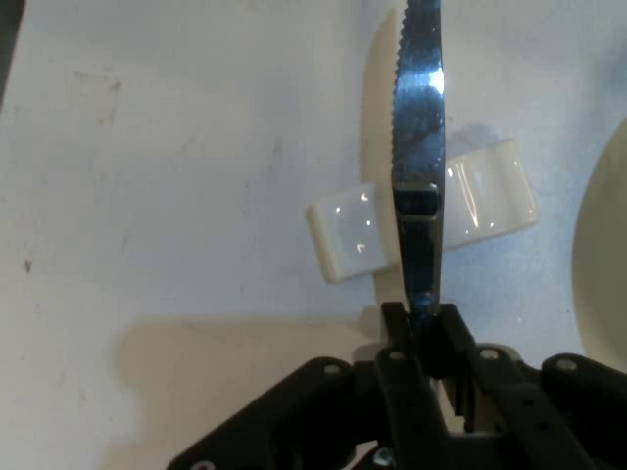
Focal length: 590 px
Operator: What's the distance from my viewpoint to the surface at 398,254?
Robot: 206 millimeters.
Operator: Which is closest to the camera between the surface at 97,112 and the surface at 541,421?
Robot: The surface at 541,421.
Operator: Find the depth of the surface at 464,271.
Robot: 217 millimeters.
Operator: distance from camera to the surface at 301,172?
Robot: 226 millimeters.
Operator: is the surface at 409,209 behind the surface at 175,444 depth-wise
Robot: No.
